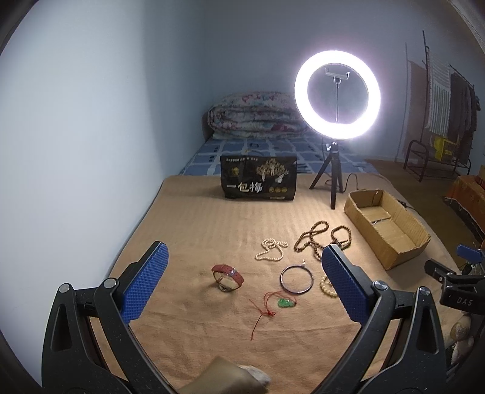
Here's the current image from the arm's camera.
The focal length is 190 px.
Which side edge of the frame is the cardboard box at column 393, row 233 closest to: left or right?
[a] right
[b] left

[a]

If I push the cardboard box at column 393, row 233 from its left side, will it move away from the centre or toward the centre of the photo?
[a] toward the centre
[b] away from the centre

[b]

